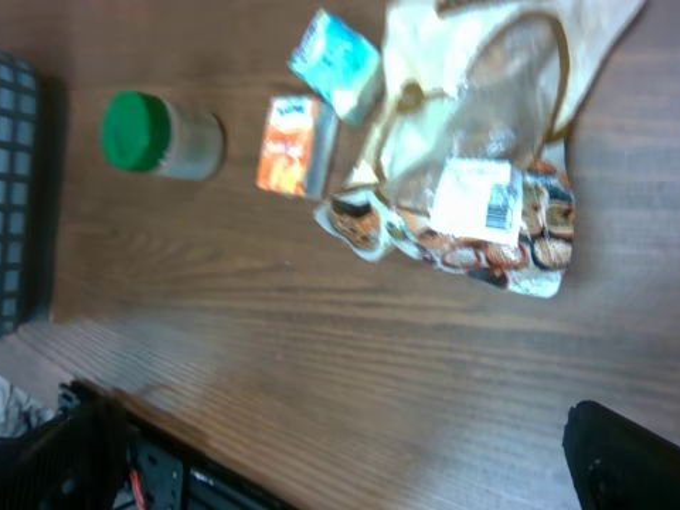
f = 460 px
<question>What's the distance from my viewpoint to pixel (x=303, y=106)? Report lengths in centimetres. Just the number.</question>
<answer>35.1</answer>
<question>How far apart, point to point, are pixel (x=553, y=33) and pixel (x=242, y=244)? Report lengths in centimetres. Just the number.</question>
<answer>29.5</answer>
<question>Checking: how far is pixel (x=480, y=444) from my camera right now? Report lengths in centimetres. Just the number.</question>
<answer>30.7</answer>
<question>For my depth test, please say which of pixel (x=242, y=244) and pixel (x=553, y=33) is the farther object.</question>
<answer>pixel (x=242, y=244)</answer>
